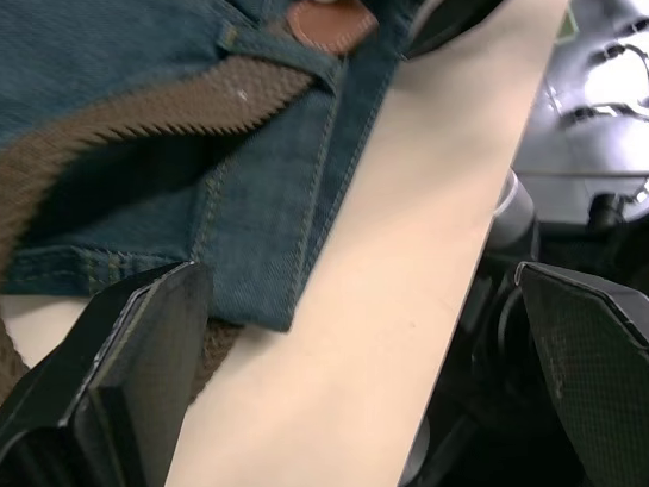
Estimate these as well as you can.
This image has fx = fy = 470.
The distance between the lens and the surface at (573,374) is 3.1 inches.
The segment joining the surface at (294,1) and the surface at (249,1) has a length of 0.7 inches.
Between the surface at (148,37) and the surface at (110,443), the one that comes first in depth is the surface at (110,443).
